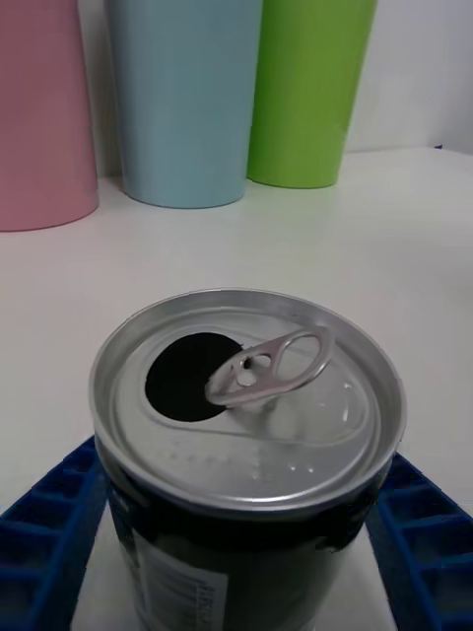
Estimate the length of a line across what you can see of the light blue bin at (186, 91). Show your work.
Actual size ≈ 13.9 cm
Edges: (117, 104), (252, 104)
Size in the image = 252 - 117 = 135 px
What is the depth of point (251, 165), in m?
0.513
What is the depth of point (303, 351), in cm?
7.5
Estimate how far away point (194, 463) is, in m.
0.055
